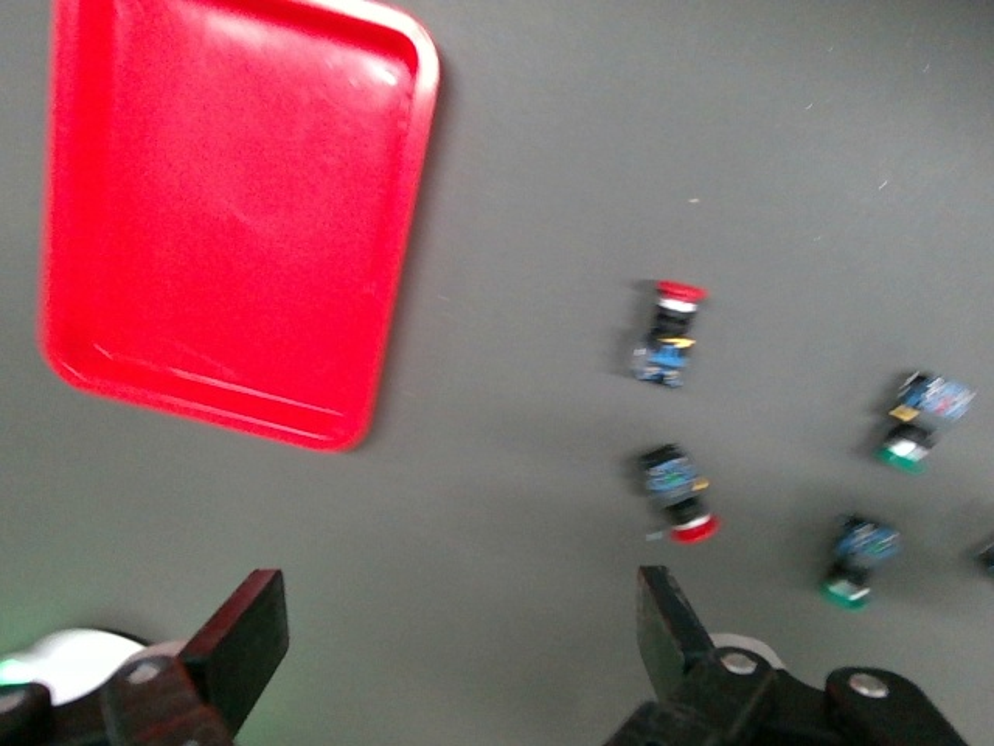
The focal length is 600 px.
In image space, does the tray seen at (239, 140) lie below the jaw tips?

no

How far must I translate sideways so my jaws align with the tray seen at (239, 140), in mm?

left: 191 mm

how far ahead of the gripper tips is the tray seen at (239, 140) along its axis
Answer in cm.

about 31.3 cm

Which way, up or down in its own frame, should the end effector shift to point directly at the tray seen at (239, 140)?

up

